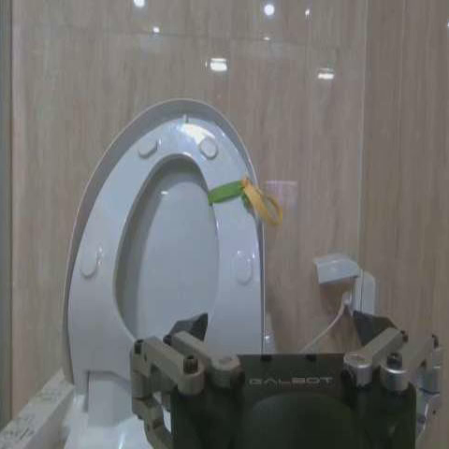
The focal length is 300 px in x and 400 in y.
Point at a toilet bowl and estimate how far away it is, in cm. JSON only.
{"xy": [158, 257], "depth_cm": 64.6}
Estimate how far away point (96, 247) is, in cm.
58.7
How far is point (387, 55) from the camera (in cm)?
75.8
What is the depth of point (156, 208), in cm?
65.5
